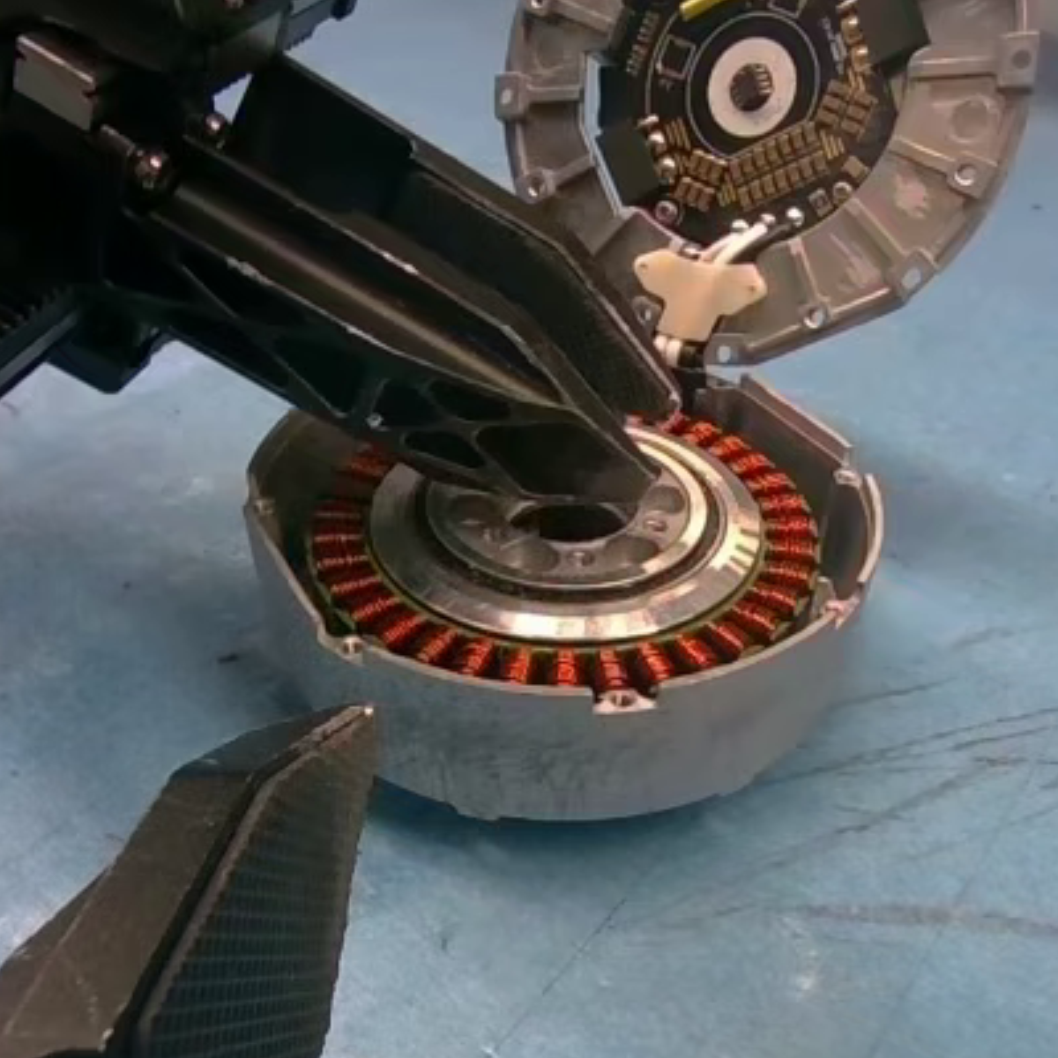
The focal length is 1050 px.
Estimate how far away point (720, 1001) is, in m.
0.14
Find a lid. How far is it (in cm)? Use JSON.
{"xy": [771, 157], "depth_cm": 18.6}
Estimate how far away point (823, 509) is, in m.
0.17
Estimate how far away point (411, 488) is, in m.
0.17
